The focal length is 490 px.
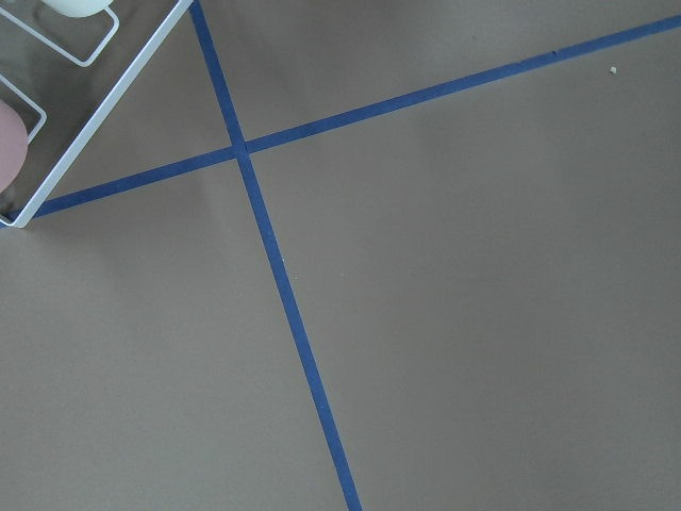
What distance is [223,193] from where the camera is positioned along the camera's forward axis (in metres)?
0.38

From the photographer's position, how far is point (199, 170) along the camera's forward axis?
1.236ft

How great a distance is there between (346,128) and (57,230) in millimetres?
230

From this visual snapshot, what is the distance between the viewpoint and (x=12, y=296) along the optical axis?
1.186ft

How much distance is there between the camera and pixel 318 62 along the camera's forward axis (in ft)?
1.27

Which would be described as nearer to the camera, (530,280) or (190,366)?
(190,366)

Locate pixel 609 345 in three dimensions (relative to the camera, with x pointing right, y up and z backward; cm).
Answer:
(21.5, -7.0, -39.7)

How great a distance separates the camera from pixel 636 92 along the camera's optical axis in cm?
40.8

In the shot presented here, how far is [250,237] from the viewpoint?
0.38 meters

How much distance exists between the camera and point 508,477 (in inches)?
15.20

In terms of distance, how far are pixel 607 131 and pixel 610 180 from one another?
40 millimetres

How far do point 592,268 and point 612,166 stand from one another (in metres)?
0.09

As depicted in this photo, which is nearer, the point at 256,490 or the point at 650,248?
the point at 256,490

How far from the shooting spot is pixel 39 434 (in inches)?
14.13

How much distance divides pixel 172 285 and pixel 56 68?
0.606ft

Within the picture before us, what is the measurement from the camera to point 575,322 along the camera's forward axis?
15.57 inches

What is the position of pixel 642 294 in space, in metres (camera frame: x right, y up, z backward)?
(0.244, -0.029, -0.401)

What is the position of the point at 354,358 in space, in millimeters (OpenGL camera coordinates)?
(11, -77, -381)

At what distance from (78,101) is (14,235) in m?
0.11

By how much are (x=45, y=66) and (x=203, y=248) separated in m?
0.18
